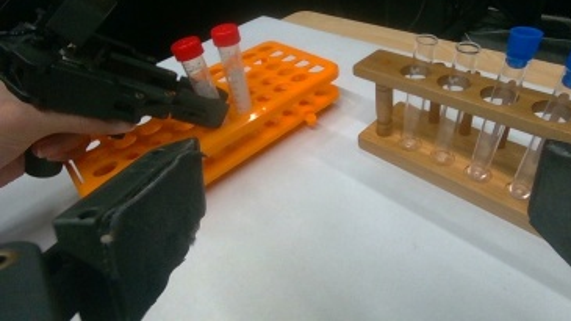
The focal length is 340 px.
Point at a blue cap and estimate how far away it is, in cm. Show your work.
Location: (526, 35)
Opposite edges: (517, 68), (528, 27)
Apparent size = √((528 − 517)² + (68 − 27)²) = 42 px
Real size ≈ 2.3 cm
Distance from the camera = focal length × real size / apparent size = 340 × 2.3 / 42 = 18.6 cm
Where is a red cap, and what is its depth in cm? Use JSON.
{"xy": [224, 32], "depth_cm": 25.3}
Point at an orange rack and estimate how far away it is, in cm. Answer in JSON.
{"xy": [291, 75], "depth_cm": 34.0}
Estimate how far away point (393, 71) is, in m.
0.249
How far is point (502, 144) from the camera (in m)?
0.272
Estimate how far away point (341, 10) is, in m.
1.637
